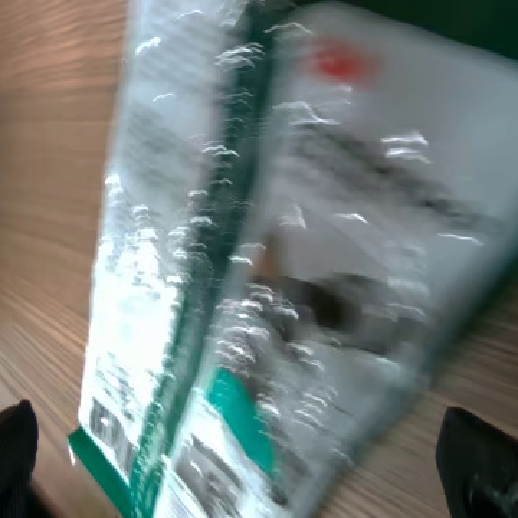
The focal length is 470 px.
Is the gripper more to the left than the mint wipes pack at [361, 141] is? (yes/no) yes
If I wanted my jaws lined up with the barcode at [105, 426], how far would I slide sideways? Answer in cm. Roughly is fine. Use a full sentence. Measured left/right from the fingertips, the barcode at [105, 426] sits 8 centimeters to the left.
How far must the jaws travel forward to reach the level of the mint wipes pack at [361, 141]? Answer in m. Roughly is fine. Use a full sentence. The along-axis distance from the fingertips to the mint wipes pack at [361, 141] works out to 0.05 meters.
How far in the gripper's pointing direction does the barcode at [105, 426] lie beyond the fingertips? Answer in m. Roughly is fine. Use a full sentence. Moving straight along its axis, the tool tip reaches the level of the barcode at [105, 426] after 0.13 meters.
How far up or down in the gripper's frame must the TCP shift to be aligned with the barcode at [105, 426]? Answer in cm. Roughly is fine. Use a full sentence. For the arm to point straight at the barcode at [105, 426], its up/down shift in the end effector's frame is 13 centimeters down.
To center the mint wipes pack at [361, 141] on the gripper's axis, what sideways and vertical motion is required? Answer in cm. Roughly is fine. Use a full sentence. The sideways and vertical offset from the gripper's axis to the mint wipes pack at [361, 141] is 3 centimeters to the right and 5 centimeters up.
